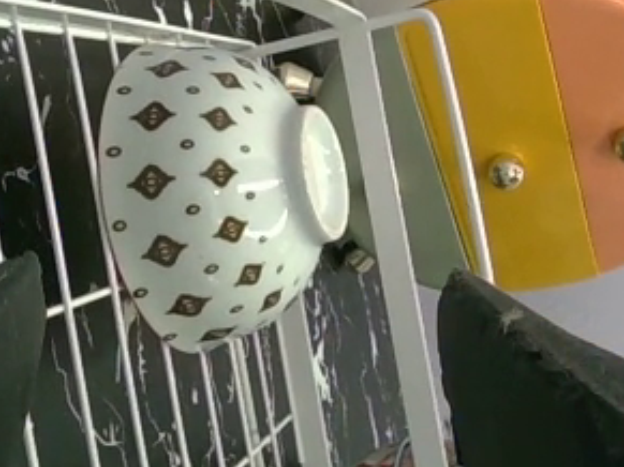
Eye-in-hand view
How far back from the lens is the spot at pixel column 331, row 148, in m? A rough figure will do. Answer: 0.31
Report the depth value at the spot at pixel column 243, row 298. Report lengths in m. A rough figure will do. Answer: 0.28
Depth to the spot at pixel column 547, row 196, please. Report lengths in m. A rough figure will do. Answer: 0.54
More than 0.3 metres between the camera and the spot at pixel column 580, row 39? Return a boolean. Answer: True
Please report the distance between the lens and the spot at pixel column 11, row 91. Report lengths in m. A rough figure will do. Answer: 0.30
